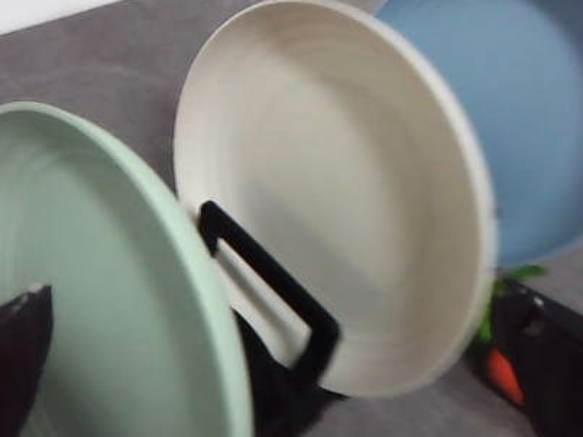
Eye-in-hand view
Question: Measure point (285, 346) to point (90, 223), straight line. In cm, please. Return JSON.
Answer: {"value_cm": 14.5}

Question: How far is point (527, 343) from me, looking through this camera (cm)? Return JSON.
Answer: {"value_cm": 10.4}

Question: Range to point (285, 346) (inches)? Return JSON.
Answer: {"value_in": 15.1}

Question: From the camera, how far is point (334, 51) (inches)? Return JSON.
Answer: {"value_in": 12.9}

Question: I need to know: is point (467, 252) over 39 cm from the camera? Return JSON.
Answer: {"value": false}

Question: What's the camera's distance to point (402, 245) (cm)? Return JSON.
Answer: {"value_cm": 33.3}

